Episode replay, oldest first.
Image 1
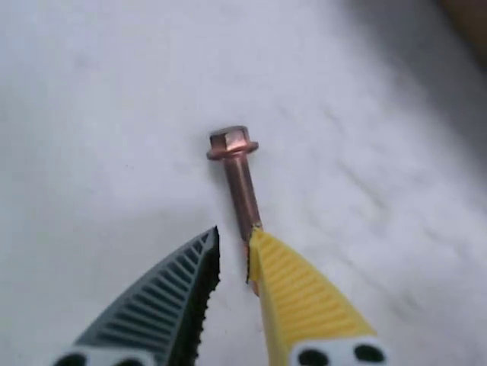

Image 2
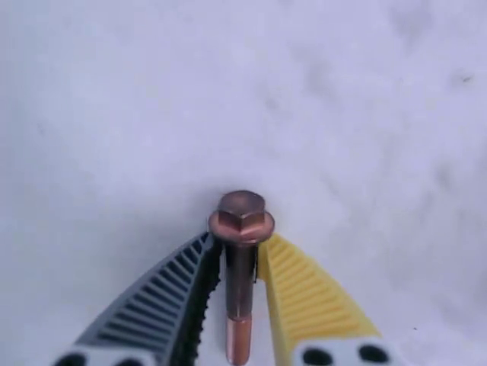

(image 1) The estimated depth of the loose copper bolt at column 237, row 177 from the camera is 0.140 metres.
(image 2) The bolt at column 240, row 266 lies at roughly 0.113 metres from the camera.
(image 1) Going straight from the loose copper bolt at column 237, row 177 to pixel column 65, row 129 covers 0.079 metres.
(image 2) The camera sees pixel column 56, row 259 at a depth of 0.127 metres.
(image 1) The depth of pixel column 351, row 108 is 0.138 metres.
